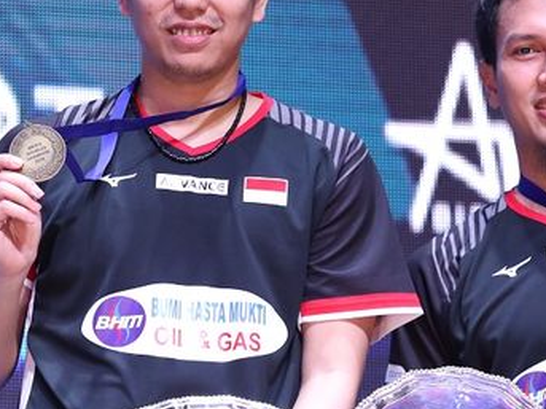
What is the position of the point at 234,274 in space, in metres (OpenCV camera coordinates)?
(-0.05, 0.10, 4.58)

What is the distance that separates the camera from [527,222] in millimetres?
5238

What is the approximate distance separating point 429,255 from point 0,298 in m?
1.06

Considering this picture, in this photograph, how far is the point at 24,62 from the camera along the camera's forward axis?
6.98 m

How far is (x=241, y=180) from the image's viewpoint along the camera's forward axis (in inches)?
186

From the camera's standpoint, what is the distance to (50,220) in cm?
465

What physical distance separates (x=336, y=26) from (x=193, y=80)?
2464mm

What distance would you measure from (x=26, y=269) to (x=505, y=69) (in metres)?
1.12

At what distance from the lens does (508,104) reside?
5.22 meters

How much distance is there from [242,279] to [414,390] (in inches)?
11.6

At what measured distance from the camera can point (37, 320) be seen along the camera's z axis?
4.61 m

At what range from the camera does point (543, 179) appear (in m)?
5.29

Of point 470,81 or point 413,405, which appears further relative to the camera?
point 470,81

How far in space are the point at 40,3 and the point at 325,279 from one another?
2486mm

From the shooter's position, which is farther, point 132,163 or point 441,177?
point 441,177

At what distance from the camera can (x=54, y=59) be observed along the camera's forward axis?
23.0 feet

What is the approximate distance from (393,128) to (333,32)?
255mm

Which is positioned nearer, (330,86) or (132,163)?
(132,163)

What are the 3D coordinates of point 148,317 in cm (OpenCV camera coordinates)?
(-17, 15, 450)

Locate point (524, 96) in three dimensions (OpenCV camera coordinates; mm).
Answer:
(393, -169, 5162)

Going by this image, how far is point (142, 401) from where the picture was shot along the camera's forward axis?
4.42 m
